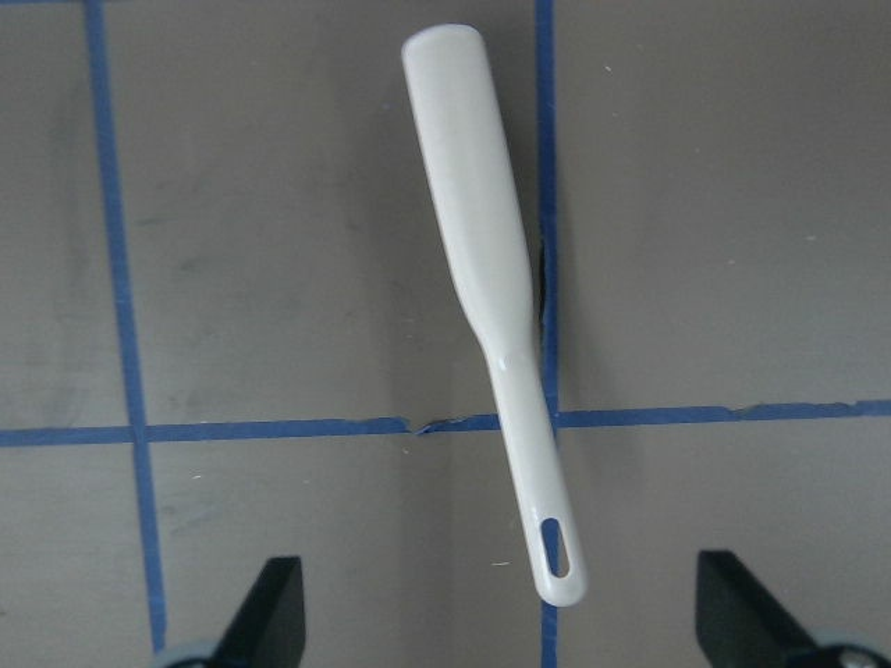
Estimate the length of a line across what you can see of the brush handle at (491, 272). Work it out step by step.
Real size ≈ 27.4 cm
Edges: (437, 26), (565, 604)
Size in pixels = √((565 - 437)² + (604 - 26)²) = 592 px
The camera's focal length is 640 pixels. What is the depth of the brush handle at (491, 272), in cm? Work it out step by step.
Distance = focal length × real size / size in pixels = 640 × 27.4 / 592 = 29.6 cm
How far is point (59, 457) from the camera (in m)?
0.37
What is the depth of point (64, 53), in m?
0.34
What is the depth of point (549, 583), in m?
0.30
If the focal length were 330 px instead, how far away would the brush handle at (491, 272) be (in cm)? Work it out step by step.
Distance = focal length × real size / size in pixels = 330 × 27.4 / 592 = 15.3 cm
